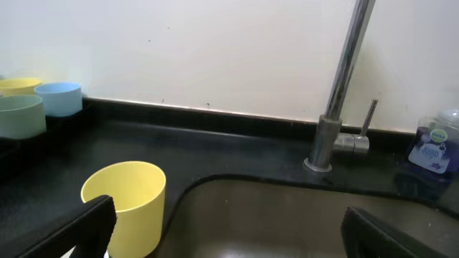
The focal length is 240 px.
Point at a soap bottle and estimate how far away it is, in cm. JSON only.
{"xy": [434, 153], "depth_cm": 42.3}
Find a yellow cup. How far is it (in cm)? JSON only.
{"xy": [131, 180], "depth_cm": 26.3}
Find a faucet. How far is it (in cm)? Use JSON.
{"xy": [330, 140], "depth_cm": 39.6}
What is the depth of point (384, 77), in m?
0.462
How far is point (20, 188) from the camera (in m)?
0.326
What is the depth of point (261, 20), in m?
0.432
